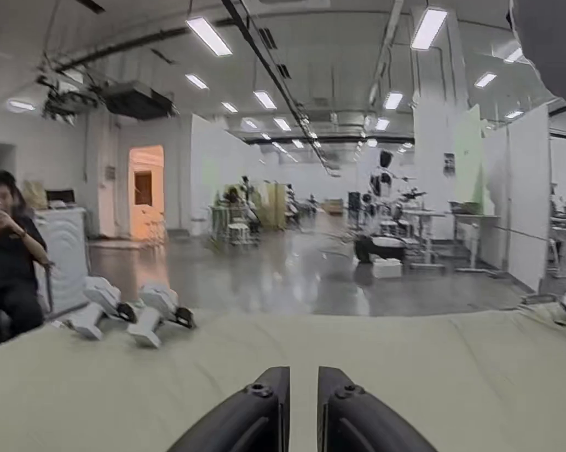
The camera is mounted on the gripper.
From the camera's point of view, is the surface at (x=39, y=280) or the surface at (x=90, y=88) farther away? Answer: The surface at (x=90, y=88).
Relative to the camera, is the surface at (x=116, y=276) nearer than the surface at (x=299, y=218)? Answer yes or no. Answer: Yes.
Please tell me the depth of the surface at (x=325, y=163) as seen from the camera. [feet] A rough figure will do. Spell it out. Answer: Twenty-three feet.
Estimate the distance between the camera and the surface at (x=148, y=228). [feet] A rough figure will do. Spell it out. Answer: Twenty-three feet.
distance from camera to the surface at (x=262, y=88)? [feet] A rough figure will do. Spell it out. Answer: Twenty-four feet.
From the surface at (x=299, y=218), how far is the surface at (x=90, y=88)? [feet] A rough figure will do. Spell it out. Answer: Nineteen feet.
